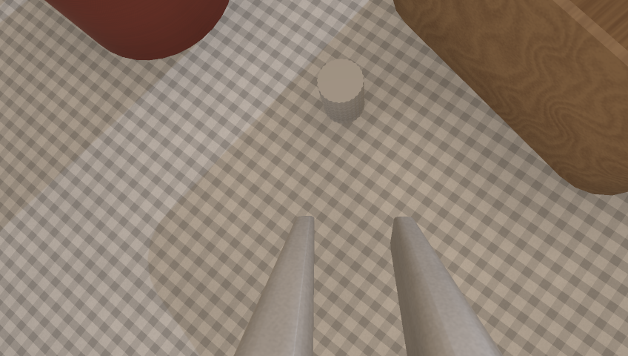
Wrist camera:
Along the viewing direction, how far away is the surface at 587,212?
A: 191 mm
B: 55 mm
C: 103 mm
A
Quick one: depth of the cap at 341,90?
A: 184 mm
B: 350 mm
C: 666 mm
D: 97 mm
A
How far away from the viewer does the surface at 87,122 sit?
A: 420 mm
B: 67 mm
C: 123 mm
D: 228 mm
D
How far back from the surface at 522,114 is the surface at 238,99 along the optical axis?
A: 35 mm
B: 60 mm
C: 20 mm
A
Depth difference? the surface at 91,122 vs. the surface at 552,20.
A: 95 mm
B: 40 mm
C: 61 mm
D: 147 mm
A
